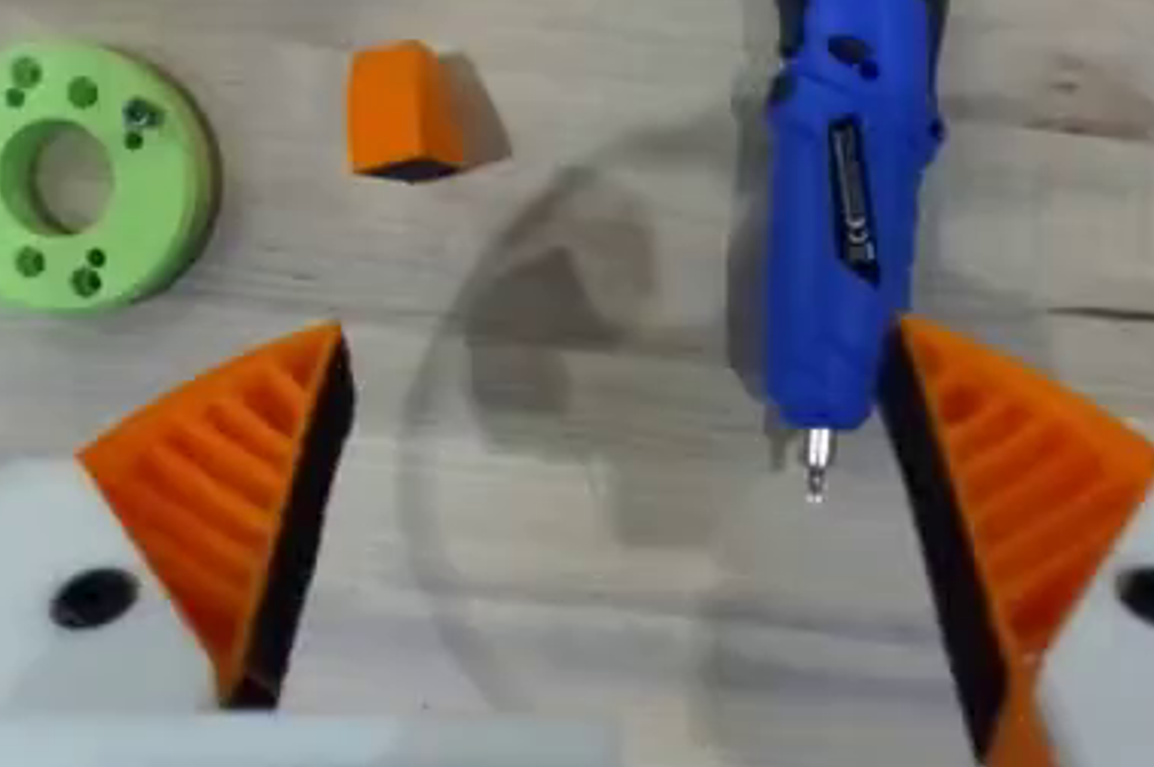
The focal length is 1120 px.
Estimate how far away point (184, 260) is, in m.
0.37
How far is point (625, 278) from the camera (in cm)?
37.6
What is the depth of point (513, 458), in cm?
38.2
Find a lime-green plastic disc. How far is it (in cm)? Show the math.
Position in the image: (47, 86)
Edge pixels: (70, 41), (70, 308)
Size in pixels = 308 − 41 = 267 px
Physical size ≈ 8.5 cm
Distance = focal length × physical size ÷ size in pixels = 1120 × 8.5 ÷ 267 = 35.7 cm
